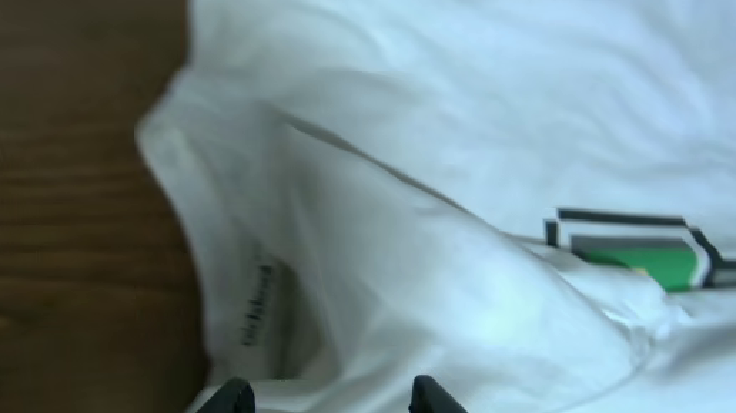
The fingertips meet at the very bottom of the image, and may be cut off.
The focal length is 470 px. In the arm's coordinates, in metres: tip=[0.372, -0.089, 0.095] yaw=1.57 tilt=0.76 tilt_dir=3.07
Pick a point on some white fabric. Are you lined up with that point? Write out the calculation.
White fabric: at (384, 124)
Where the gripper would land if lowered straight down: (299, 391)
Offset right in the picture ≈ 0.040 m
Offset up in the picture ≈ 0.126 m
Picture right, in the arm's axes = (cos(yaw), sin(yaw)) = (cos(1.57), sin(1.57)) = (0.001, 1.000)
Picture up, in the arm's axes = (-sin(yaw), cos(yaw)) = (-1.000, 0.001)
Move = offset right · picture right + offset up · picture up = 0.040 · (0.001, 1.000) + 0.126 · (-1.000, 0.001) = (-0.126, 0.040) m
Goal = tip + move = (0.372, -0.089) + (-0.126, 0.040) = (0.246, -0.049) m
Distance to move = √((-0.126)² + 0.040²) = 0.132 m
Lined up (within 0.02 m)? 0.132 ≥ 0.02, so no
